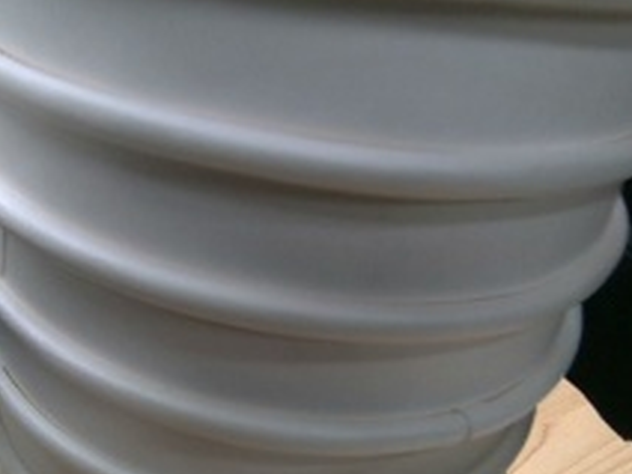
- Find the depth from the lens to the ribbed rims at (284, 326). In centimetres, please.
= 4.9
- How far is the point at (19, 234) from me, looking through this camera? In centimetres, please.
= 5.1
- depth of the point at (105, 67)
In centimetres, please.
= 4.4
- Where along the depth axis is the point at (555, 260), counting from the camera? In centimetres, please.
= 5.8
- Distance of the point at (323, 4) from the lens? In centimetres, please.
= 4.1
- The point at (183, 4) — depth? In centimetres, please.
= 4.1
